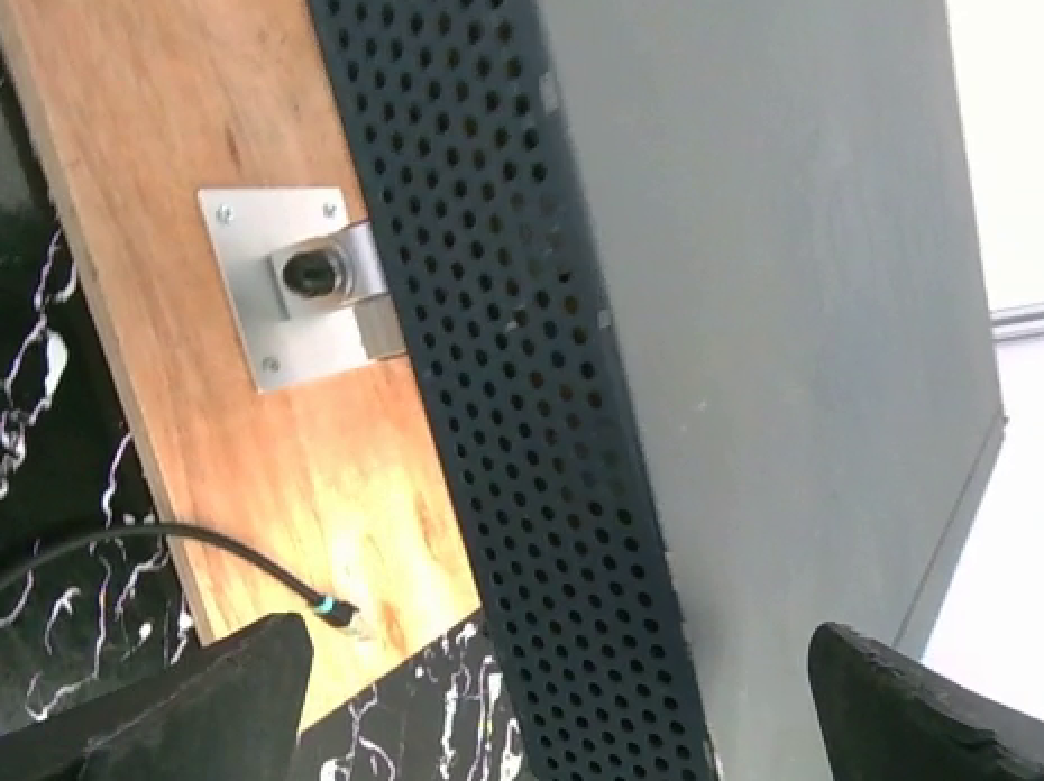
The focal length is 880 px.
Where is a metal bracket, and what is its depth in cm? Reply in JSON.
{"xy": [304, 277], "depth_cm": 42.2}
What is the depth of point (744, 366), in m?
0.177
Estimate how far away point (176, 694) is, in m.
0.099
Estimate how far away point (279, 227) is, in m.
0.456
